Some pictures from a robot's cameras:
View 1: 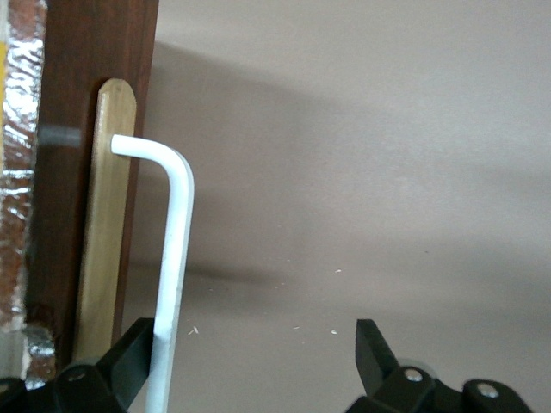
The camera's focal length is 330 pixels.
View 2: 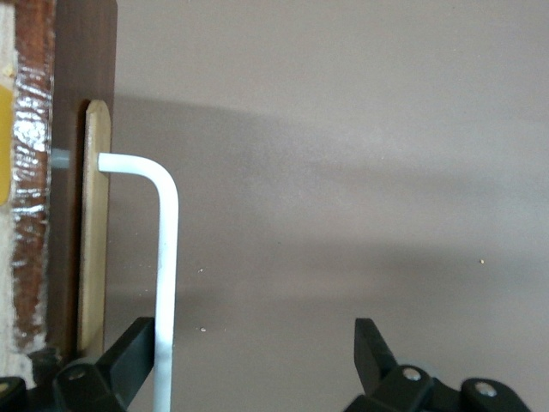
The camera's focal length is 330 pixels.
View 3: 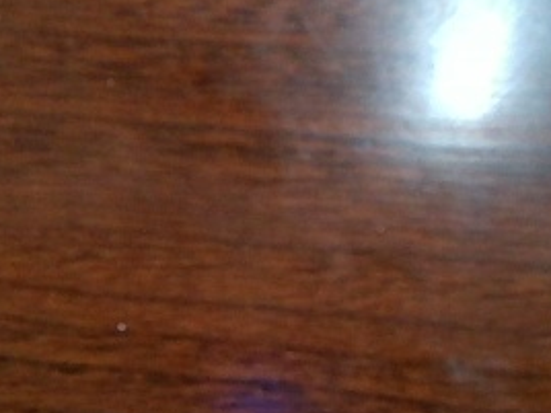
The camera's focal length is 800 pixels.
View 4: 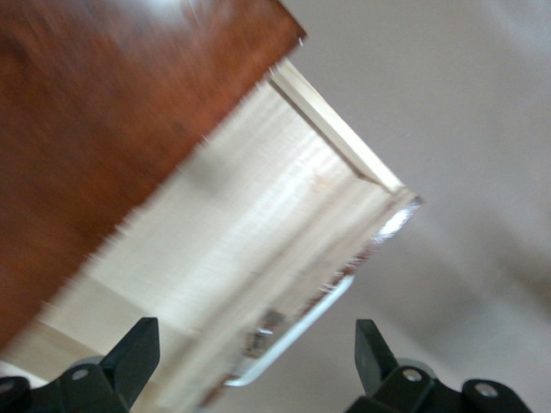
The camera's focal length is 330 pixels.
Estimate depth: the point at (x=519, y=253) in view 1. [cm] It's about 28.3 centimeters away.
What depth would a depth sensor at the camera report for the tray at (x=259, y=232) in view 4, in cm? Approximately 31.2 centimeters.
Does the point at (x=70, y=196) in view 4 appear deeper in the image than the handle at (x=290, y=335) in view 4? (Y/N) N.
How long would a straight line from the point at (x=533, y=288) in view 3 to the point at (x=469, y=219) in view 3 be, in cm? 1.1 centimeters
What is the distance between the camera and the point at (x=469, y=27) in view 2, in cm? Around 36.3 centimeters.
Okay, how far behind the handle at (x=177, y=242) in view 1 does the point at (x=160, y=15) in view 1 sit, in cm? It's 13.8 centimeters farther away.
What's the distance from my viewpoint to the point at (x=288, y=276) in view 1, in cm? Approximately 28.7 centimeters.
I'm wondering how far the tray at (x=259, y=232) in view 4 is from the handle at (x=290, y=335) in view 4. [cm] Best guess: 9.5 centimeters.
